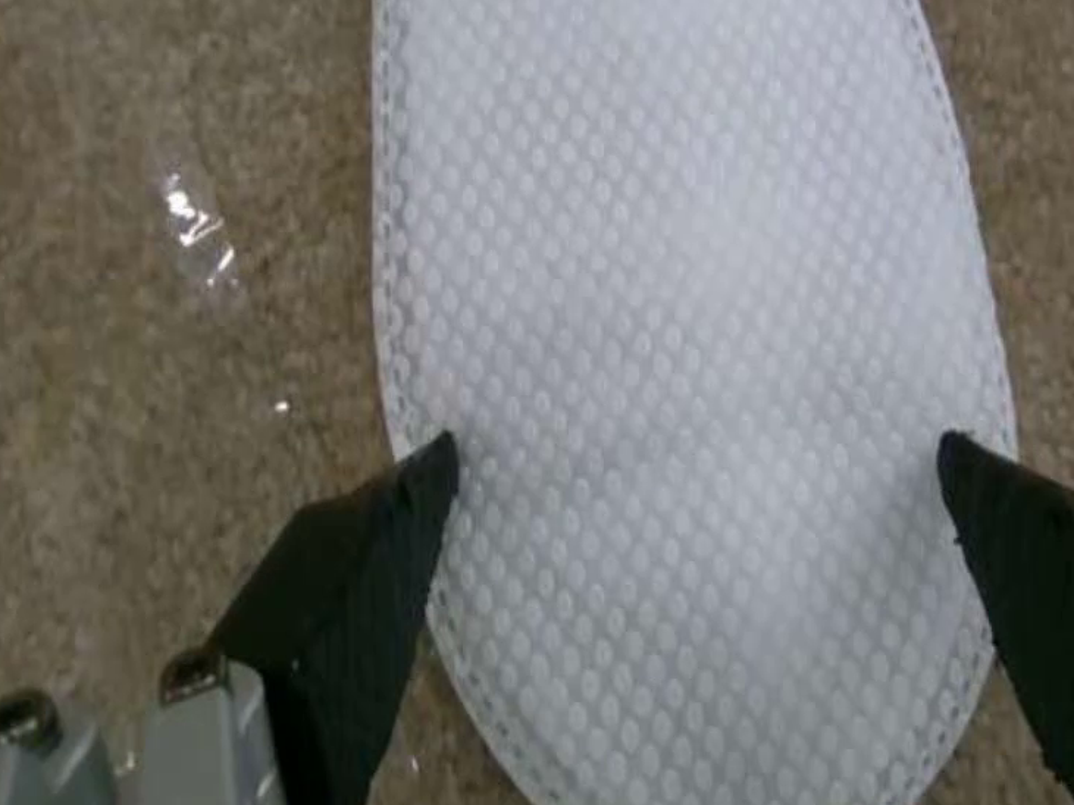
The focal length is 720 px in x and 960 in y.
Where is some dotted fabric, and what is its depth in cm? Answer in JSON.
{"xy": [685, 297], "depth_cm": 14.1}
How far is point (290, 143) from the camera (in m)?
0.135
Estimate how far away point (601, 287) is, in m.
0.141
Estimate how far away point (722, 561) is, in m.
0.135
